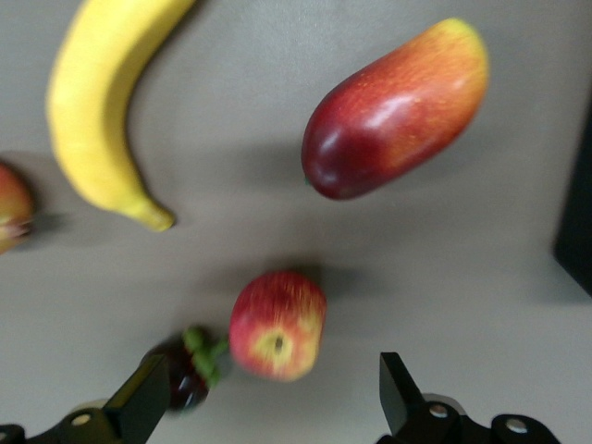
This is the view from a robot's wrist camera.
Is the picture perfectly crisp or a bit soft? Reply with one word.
Soft
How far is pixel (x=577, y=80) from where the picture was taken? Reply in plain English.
I'd say 22.2 centimeters.
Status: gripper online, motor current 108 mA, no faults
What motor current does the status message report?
108 mA
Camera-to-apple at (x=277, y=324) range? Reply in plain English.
It's roughly 23.2 centimeters from the lens.
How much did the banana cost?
The photo can't tell me what the banana cost.
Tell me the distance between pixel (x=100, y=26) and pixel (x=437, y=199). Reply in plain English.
About 23.5 centimeters apart.
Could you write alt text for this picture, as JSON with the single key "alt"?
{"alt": "Fruit spread out on a grey surface, with the black fingers of a gripper at the bottom edge"}
